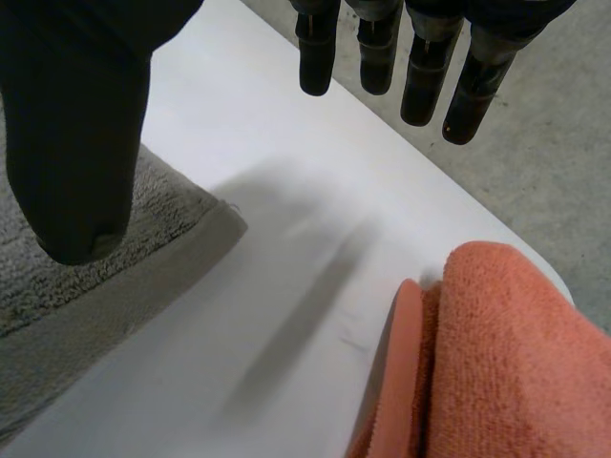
Query: What's the camera's distance to the spot at pixel column 95, row 279, in millimetres?
Result: About 136 millimetres
Query: What's the camera's distance to the spot at pixel column 509, row 254, in millimetres?
Result: About 216 millimetres
Query: What's the camera's distance to the spot at pixel column 434, row 312, in millimetres?
Result: About 211 millimetres
Query: What's the camera's distance to the spot at pixel column 441, row 189, in millimetres?
Result: About 455 millimetres
